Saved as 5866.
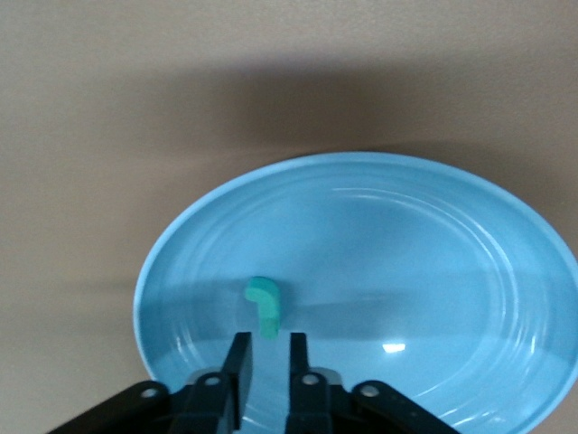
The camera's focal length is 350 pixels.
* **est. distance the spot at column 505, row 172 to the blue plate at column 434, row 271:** 5.0 cm.
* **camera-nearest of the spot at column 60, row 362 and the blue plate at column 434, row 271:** The blue plate at column 434, row 271.
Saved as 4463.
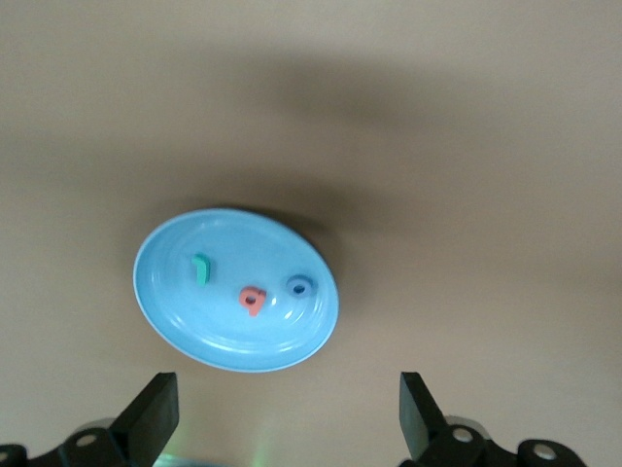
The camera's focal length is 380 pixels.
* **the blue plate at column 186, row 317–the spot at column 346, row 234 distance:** 19.3 cm.
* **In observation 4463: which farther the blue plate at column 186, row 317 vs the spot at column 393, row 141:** The blue plate at column 186, row 317.
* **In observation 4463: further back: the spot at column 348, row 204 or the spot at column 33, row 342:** The spot at column 33, row 342.
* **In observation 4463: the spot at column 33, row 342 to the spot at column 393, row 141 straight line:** 47.4 cm.
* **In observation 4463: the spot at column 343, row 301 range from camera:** 38.7 cm.
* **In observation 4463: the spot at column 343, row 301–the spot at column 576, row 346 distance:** 25.4 cm.
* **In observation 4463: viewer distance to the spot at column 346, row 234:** 34.5 cm.
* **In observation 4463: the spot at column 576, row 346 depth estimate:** 39.8 cm.
